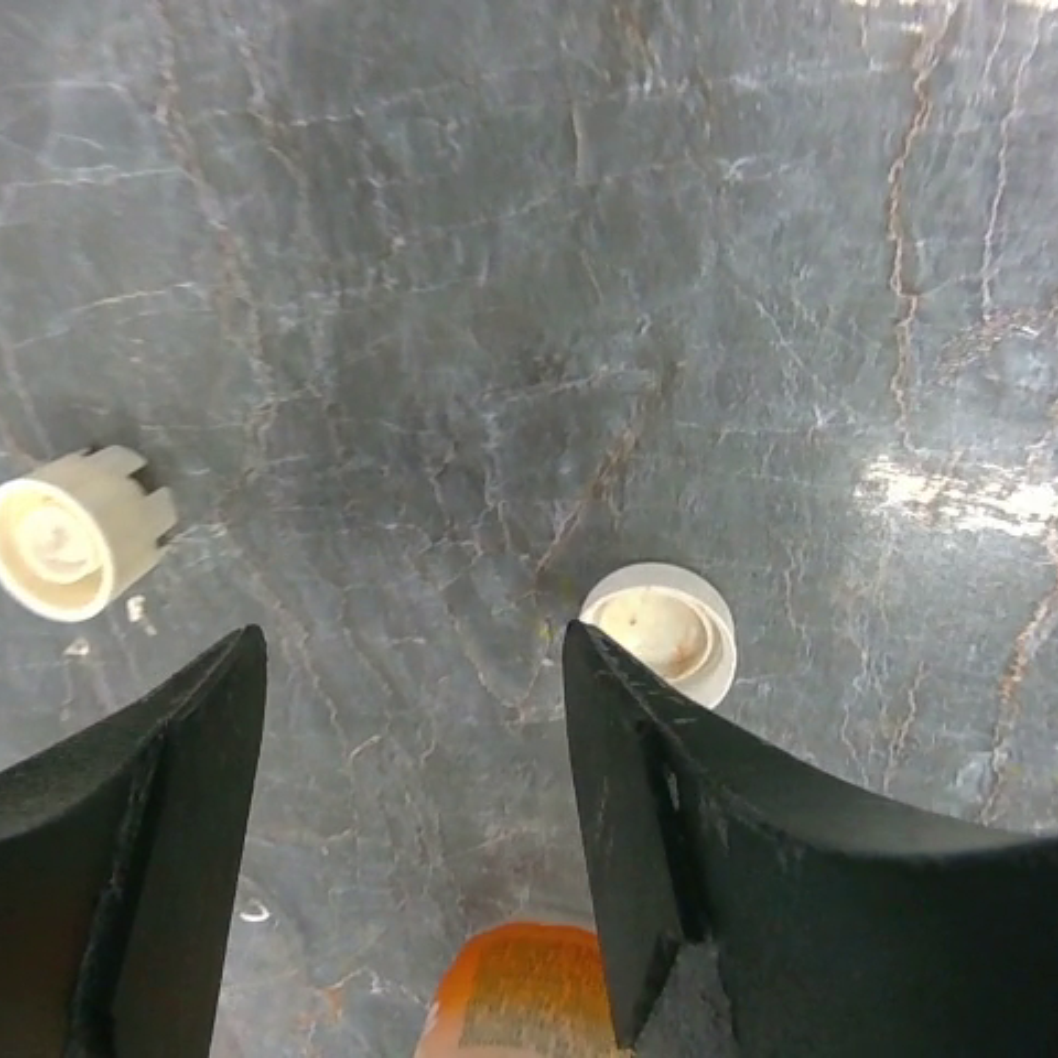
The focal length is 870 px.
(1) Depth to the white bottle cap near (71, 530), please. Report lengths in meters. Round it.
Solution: ~0.18 meters
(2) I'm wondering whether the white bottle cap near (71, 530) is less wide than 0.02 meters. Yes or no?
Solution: no
